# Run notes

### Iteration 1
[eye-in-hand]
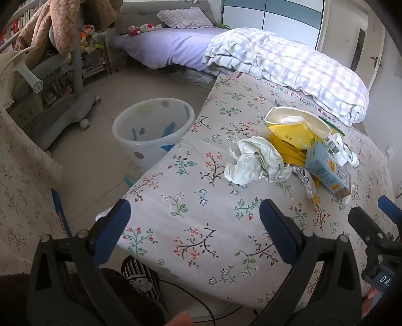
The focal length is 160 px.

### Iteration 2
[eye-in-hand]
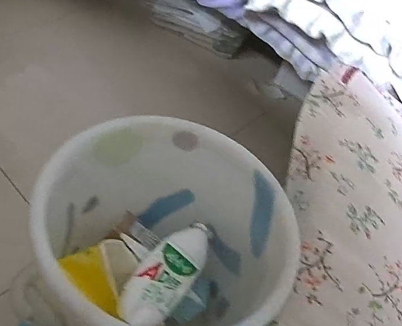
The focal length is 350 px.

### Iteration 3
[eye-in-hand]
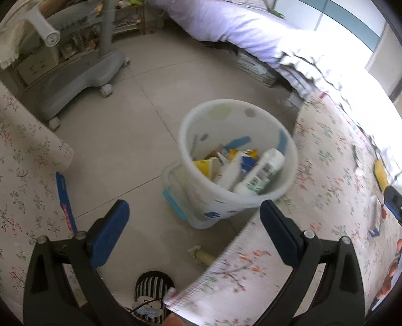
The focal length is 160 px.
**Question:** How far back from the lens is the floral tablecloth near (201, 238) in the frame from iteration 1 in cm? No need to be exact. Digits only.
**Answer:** 17


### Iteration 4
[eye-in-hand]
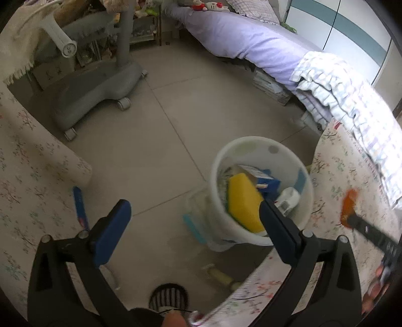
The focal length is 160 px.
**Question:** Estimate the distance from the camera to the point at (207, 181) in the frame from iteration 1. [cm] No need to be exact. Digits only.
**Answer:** 22

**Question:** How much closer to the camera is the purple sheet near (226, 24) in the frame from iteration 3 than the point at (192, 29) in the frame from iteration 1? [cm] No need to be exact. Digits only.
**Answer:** 52

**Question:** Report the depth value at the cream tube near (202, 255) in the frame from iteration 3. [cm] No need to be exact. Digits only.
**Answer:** 36

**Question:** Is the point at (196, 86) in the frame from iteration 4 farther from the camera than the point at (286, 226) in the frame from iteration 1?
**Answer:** yep

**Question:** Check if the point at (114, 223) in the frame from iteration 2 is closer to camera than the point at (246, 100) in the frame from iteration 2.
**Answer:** yep

